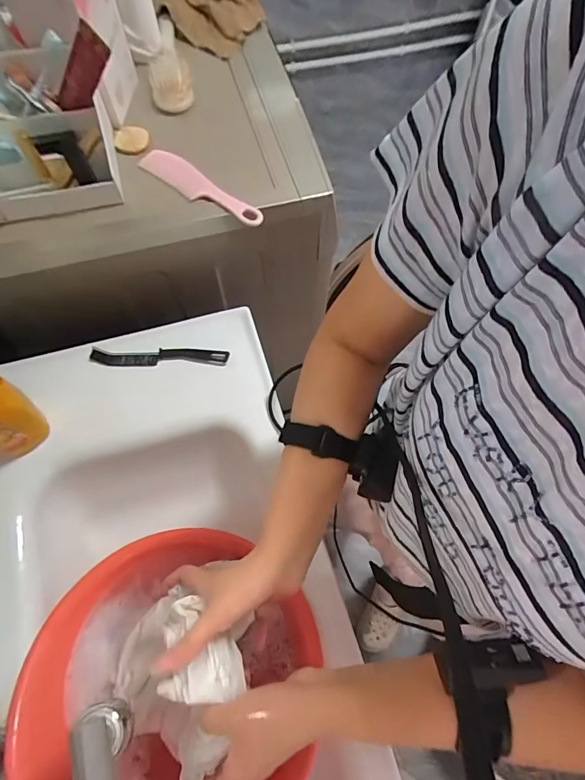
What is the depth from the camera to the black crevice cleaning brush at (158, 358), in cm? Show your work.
Edge pixels: (89, 358), (229, 358)
Real size across the line of sight ~ 21.7 cm
Apparent size = 229 - 89 = 140 px
Focal length ~ 420 px
Distance = focal length * real size / apparent size = 420 * 21.7 / 140 = 65.1 cm
